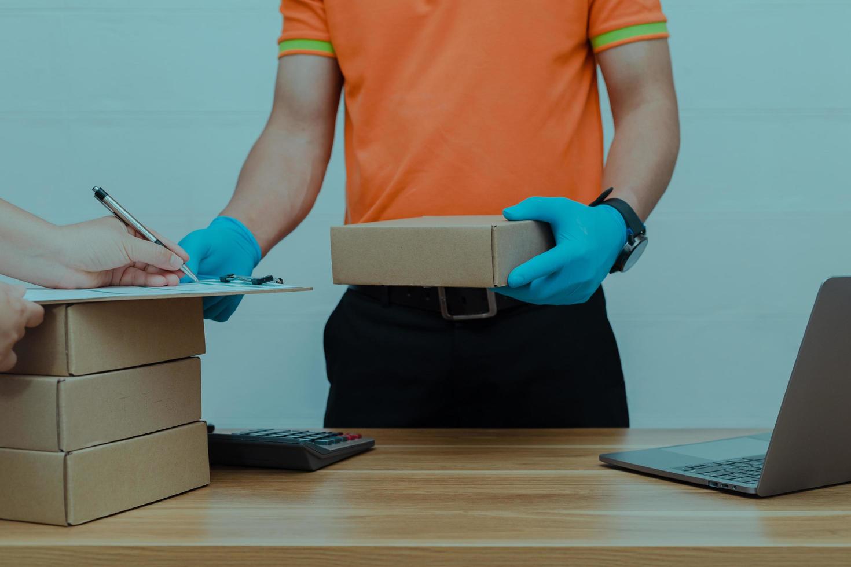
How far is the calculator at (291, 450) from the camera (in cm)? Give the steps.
Endpoints: (207, 439), (373, 447)
Real size ≈ 17.1 cm
Apparent size = √((373 - 207)² + (447 - 439)²) = 166 px
Focal length ≈ 2190 px
Depth = focal length × real size / apparent size = 2190 × 17.1 / 166 = 225.6 cm
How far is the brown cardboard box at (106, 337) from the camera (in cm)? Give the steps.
Endpoints: (15, 346), (204, 333)
Real size ≈ 18.0 cm
Apparent size = √((204 - 15)² + (346 - 333)²) = 189 px
Depth = focal length × real size / apparent size = 2190 × 18.0 / 189 = 208.6 cm
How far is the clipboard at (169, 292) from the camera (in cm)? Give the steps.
Endpoints: (25, 294), (309, 290)
Real size ≈ 27.2 cm
Apparent size = √((309 - 25)² + (294 - 290)²) = 284 px
Depth = focal length × real size / apparent size = 2190 × 27.2 / 284 = 209.7 cm
